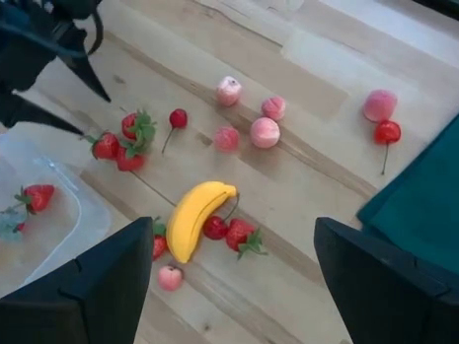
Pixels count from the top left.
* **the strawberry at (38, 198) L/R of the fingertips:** left
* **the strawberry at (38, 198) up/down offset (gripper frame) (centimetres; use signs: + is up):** -10.2
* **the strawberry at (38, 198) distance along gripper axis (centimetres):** 25.0
